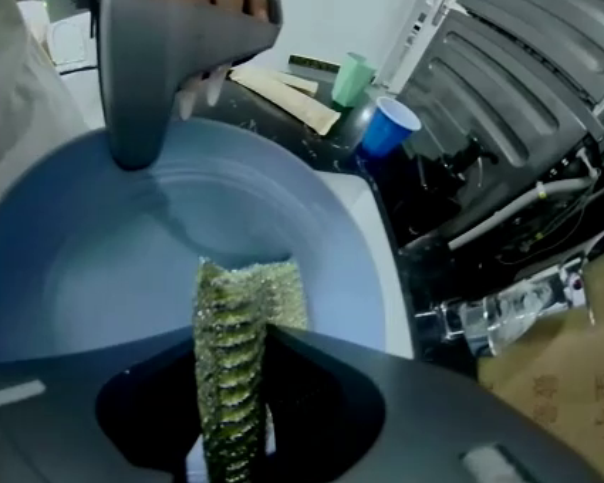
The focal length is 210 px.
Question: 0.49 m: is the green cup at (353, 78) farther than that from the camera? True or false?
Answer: False.

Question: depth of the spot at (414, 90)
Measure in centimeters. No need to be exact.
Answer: Roughly 58 cm.

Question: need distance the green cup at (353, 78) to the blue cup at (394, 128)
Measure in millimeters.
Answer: Roughly 143 mm.

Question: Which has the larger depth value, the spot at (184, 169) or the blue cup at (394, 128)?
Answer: The blue cup at (394, 128).

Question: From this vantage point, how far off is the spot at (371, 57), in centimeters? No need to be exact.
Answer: Roughly 159 cm.

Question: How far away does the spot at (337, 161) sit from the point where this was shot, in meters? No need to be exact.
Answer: Roughly 0.30 m.

